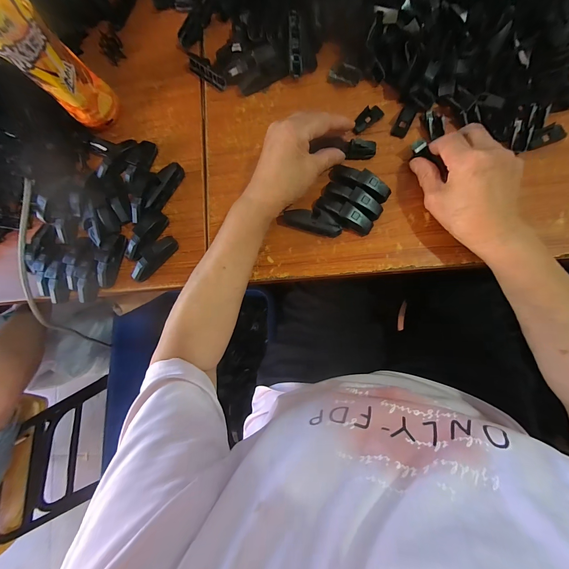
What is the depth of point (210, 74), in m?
0.381
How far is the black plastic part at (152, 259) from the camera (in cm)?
35.5
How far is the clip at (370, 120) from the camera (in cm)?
34.6
